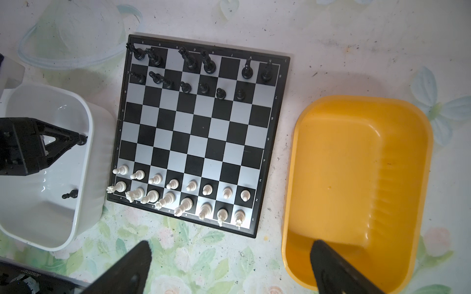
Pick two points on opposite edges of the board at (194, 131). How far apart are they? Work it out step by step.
Physical span ≈ 28.0 cm
Edge pixels: (117, 117), (272, 147)
Span in pixels = √((272 - 117)² + (147 - 117)²) = 158 px
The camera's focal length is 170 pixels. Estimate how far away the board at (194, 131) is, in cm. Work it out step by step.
Depth = focal length · physical span / span in pixels = 170 · 28.0 / 158 = 30.1 cm
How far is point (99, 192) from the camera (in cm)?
30.0
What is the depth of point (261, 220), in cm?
29.4
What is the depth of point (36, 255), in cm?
35.3
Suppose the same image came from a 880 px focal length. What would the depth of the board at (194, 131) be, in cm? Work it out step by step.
Depth = focal length · physical span / span in pixels = 880 · 28.0 / 158 = 155.9 cm
